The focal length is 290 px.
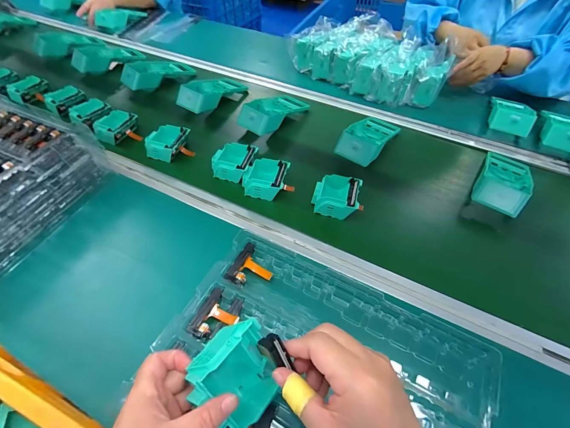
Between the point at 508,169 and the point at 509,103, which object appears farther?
the point at 509,103

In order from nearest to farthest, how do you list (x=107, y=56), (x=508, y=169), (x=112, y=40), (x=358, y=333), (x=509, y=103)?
(x=358, y=333)
(x=508, y=169)
(x=509, y=103)
(x=107, y=56)
(x=112, y=40)

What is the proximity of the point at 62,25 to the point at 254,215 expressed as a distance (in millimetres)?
1230

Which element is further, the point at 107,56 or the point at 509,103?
the point at 107,56

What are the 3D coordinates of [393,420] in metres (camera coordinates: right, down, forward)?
(0.070, 0.132, 0.183)

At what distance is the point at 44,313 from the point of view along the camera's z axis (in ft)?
1.352

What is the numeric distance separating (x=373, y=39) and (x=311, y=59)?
18.5cm

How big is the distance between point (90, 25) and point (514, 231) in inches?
59.94

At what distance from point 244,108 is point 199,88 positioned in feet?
0.643

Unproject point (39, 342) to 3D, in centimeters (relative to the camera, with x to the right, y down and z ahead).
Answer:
(-33.5, 17.4, 39.0)

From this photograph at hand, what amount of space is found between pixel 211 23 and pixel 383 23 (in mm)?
680

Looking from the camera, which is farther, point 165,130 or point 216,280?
point 165,130

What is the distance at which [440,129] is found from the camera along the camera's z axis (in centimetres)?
72.3

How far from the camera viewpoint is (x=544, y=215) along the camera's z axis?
2.221 ft

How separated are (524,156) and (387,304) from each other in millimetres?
556

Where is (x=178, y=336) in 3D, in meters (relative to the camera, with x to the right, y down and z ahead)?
(-0.135, 0.155, 0.363)

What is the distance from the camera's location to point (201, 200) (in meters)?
0.535

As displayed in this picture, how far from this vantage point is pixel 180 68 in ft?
2.774

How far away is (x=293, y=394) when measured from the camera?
0.213 m

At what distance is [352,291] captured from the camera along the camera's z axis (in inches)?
16.29

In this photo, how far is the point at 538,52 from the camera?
2.379 feet

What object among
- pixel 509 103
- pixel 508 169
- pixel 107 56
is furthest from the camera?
pixel 107 56

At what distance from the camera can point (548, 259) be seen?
24.59 inches
